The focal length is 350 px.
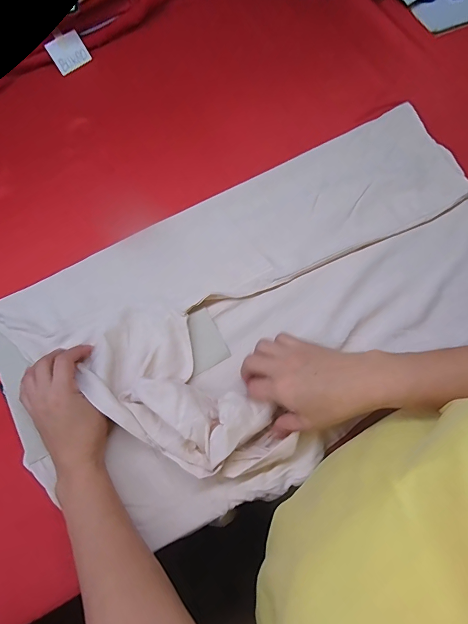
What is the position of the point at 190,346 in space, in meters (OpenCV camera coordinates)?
(-0.052, 0.041, 0.413)

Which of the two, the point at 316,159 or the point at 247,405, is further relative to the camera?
the point at 316,159

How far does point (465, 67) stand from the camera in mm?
516

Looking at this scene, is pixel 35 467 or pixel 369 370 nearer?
pixel 369 370

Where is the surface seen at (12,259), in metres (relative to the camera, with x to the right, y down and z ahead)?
(-0.301, -0.071, 0.474)

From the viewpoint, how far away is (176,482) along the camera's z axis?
377 mm

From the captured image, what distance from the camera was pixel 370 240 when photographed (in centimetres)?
44.5

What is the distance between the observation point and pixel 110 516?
1.052 feet

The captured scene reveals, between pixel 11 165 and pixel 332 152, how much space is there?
17.98 inches

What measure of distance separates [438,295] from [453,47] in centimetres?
40.3

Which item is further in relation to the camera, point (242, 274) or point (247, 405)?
point (242, 274)

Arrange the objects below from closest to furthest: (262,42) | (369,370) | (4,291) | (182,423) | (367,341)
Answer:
(369,370)
(182,423)
(367,341)
(4,291)
(262,42)

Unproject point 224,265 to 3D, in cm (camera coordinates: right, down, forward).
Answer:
(-1.2, -5.9, 43.7)

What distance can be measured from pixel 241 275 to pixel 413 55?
1.458 feet

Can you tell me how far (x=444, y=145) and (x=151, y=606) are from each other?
2.021 ft

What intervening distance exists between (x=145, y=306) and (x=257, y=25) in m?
0.50

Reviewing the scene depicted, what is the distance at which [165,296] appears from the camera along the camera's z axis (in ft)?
1.42

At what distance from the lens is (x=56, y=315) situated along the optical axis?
0.43 metres

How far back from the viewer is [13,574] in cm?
37.9

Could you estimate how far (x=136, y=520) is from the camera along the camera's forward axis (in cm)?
36.5

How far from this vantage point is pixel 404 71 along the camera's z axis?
52.0cm

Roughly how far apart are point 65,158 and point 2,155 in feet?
0.29

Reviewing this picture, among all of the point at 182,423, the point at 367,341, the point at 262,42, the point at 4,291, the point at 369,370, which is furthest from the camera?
the point at 262,42
